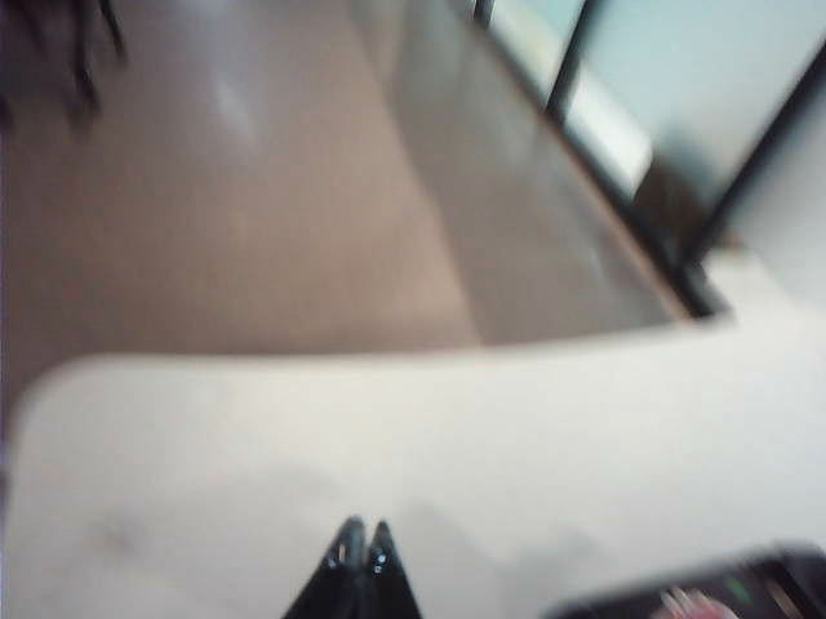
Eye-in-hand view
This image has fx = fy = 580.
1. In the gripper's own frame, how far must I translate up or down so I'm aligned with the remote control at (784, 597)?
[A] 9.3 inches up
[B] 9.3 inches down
B
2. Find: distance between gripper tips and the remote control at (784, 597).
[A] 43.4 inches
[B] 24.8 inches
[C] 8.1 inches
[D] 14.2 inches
D
